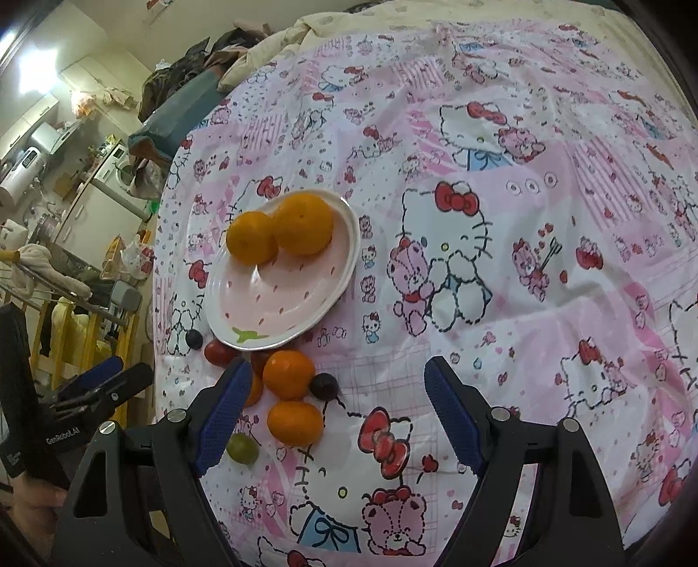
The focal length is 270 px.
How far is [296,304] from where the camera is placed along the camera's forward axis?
10.52 inches

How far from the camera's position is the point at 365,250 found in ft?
0.831

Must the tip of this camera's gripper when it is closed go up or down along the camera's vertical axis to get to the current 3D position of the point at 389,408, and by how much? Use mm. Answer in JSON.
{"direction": "down", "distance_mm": 51}

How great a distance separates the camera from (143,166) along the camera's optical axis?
2.057 ft

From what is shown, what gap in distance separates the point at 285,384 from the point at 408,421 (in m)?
0.100

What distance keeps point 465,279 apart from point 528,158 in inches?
6.07

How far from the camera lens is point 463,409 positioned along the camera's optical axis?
75 mm

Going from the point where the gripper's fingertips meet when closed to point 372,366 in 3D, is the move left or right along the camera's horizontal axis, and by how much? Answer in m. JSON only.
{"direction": "right", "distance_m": 0.026}

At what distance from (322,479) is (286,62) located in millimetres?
854

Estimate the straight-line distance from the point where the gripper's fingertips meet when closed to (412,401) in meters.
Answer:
0.083

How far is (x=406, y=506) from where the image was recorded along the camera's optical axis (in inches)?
5.22

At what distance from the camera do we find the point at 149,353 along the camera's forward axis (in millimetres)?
1254

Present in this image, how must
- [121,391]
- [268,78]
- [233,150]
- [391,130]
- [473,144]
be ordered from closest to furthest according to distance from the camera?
[121,391], [473,144], [391,130], [233,150], [268,78]

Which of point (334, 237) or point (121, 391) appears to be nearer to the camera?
point (121, 391)

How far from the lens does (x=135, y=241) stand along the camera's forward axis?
157.7 cm

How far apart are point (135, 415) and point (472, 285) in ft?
5.284

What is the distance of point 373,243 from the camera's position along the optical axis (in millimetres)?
252

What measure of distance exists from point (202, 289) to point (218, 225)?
0.108 meters

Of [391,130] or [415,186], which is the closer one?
[415,186]

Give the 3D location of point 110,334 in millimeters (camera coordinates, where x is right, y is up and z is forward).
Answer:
(-1783, -347, 1522)

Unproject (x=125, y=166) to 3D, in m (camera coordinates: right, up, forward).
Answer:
(-2.103, 1.228, 1.830)

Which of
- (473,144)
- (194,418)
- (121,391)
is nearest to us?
(194,418)

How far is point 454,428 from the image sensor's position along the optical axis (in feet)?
0.256

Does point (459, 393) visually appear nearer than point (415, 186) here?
Yes

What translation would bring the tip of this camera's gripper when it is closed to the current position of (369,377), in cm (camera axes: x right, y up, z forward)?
(2.4, -3.2, 7.4)

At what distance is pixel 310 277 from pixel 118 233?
259.5 centimetres

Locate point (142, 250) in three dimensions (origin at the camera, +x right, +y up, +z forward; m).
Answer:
(-1.445, 0.294, 1.597)
